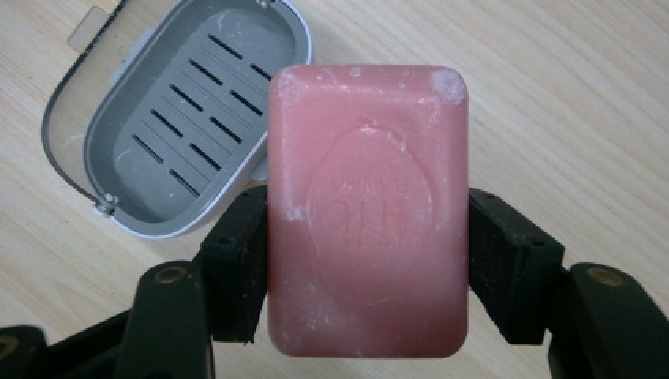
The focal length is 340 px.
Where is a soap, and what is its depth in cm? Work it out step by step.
Position in the image: (368, 187)
Edges: (368, 65), (368, 357)
Size in the image = 357 - 65 = 292 px
Actual size ≈ 7.2 cm
Distance = focal length · actual size / size in the image = 340 · 7.2 / 292 = 8.4 cm
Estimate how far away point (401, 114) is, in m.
0.082
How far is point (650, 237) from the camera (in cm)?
20.7
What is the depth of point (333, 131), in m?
0.083
